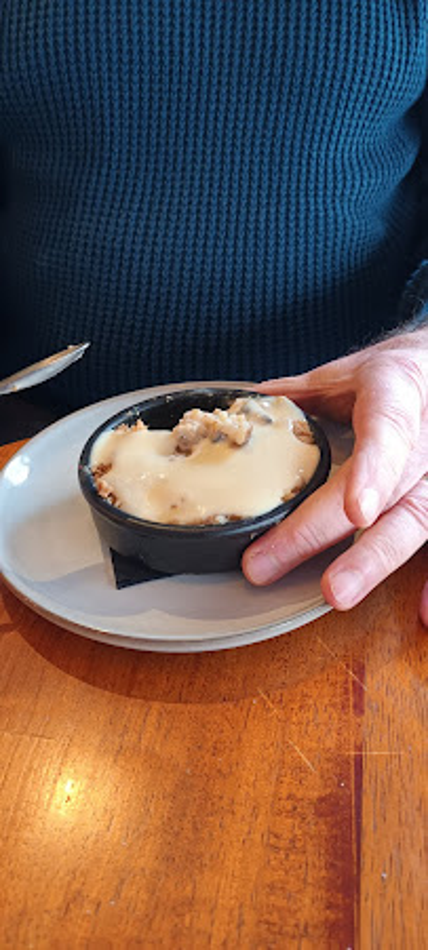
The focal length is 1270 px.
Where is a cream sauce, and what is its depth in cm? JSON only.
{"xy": [207, 470], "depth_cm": 64.5}
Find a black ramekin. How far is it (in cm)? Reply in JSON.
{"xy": [184, 536], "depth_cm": 61.5}
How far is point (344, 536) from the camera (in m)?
0.640
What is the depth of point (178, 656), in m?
0.620
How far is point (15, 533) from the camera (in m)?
0.682
